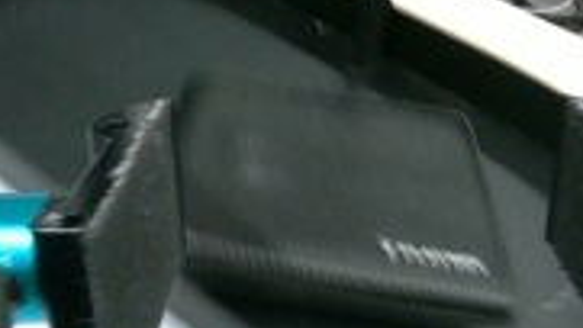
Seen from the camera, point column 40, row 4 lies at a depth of 31.7 centimetres.
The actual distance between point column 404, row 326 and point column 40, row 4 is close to 21.5 centimetres.
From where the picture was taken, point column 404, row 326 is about 22.0 centimetres away.
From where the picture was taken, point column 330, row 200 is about 21.7 centimetres away.
